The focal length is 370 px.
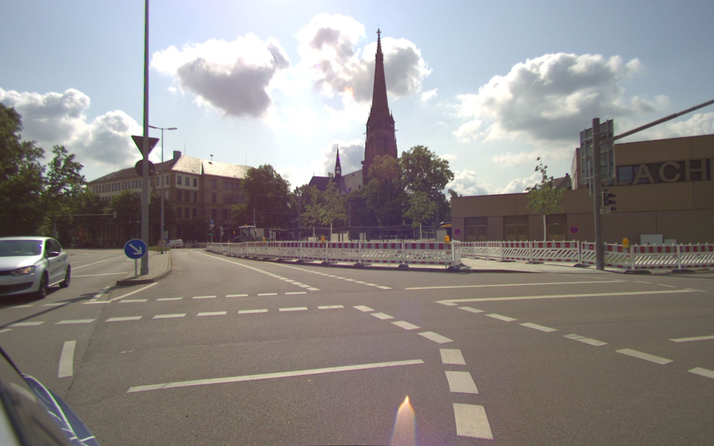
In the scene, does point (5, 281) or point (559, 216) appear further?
point (559, 216)

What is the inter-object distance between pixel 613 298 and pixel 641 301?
480mm

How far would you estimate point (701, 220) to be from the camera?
23.5m

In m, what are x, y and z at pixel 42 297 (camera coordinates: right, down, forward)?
(-7.19, 1.71, 8.65)

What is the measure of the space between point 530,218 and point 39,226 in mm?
62458

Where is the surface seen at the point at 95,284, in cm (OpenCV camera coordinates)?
(-773, 183, 1120)

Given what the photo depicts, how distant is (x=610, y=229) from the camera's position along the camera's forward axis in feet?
84.8

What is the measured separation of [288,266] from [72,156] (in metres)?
53.9

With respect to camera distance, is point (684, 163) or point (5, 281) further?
point (684, 163)

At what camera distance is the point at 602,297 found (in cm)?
795

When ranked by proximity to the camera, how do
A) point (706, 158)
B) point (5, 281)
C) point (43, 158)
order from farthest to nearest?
point (43, 158) > point (706, 158) > point (5, 281)

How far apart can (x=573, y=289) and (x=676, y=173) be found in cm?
2236

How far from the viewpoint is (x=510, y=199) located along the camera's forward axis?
28.9 metres

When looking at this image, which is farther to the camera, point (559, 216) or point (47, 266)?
point (559, 216)

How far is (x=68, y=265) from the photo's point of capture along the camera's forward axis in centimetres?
1075

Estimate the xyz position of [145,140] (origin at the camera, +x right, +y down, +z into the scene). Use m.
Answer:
(-6.87, -2.63, 12.38)

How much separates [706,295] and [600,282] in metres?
2.46

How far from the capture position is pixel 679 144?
2419 cm

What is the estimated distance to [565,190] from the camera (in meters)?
21.2

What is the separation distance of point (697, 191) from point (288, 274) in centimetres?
2654

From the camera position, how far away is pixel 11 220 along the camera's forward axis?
47.5m

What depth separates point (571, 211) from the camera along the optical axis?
1063 inches

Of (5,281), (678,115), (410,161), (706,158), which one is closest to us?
(5,281)
